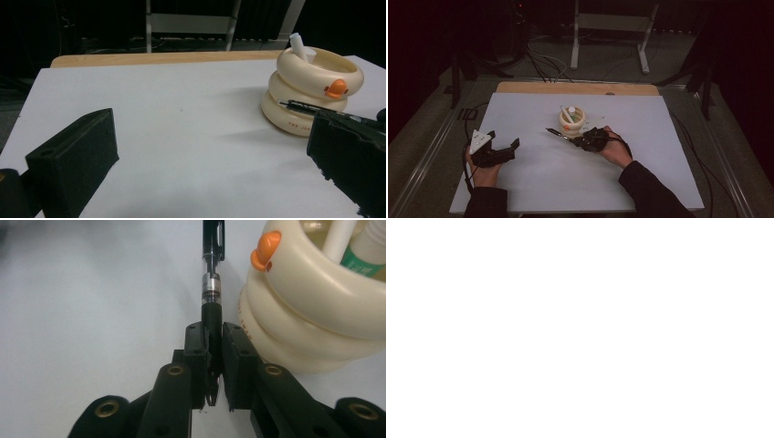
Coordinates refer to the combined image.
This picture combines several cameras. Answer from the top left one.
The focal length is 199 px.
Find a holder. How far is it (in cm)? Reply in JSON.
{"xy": [314, 91], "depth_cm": 22.8}
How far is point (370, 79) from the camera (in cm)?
46.8
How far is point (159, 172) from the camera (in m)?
0.206
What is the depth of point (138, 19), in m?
1.749
